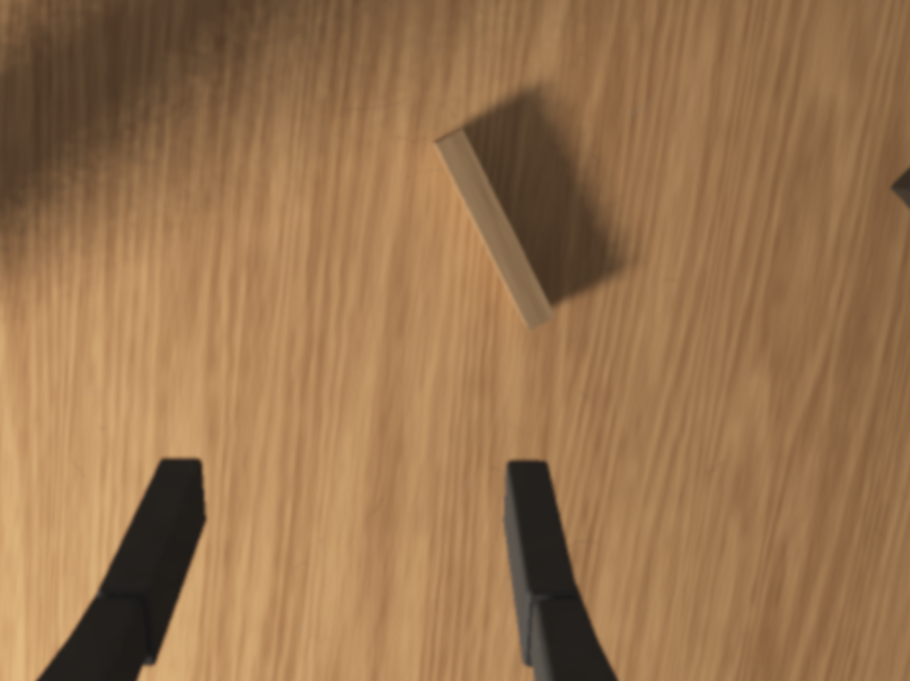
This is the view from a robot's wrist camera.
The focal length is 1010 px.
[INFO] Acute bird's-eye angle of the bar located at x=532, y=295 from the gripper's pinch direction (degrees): 62 degrees
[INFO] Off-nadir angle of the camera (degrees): 14 degrees
